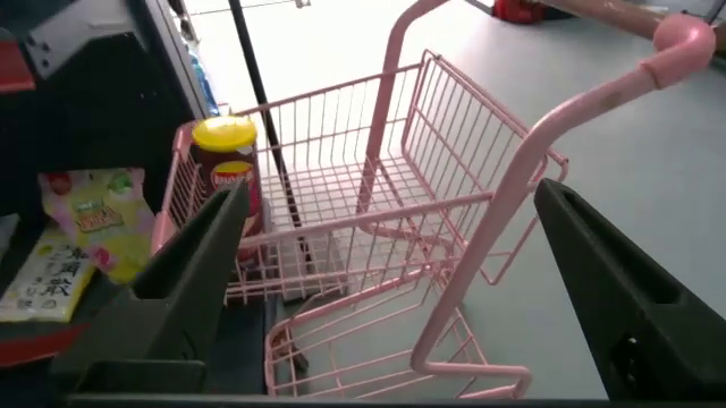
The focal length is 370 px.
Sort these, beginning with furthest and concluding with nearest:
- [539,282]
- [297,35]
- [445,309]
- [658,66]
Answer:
1. [297,35]
2. [539,282]
3. [445,309]
4. [658,66]

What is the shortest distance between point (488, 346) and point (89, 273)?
0.98m

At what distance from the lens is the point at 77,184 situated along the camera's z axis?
0.57 metres

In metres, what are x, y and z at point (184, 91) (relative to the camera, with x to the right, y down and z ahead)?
(-0.310, -0.203, 0.655)

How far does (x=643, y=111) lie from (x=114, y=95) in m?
2.30

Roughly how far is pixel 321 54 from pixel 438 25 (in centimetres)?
107.8

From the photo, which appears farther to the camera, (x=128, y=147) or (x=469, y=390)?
(x=469, y=390)

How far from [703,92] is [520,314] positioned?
6.162 ft

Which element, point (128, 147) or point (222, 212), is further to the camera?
point (128, 147)

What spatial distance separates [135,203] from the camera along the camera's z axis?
1.843 feet

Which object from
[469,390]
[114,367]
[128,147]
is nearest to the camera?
[114,367]

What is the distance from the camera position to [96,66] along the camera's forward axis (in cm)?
58.6

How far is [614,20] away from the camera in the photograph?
1.320 ft

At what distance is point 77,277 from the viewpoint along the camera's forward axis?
2.094 ft

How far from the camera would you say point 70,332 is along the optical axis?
23.30 inches

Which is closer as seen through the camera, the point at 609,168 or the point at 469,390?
the point at 469,390

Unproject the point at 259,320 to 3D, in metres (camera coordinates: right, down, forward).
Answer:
(-0.268, 0.307, 0.994)

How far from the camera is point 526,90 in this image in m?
2.21

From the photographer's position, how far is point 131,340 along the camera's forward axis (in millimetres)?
65

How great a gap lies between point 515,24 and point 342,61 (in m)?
1.47

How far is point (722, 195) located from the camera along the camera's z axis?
1.47 meters

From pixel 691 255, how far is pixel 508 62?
165.6 cm

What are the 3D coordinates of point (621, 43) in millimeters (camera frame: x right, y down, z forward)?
(1862, -1156, 2611)
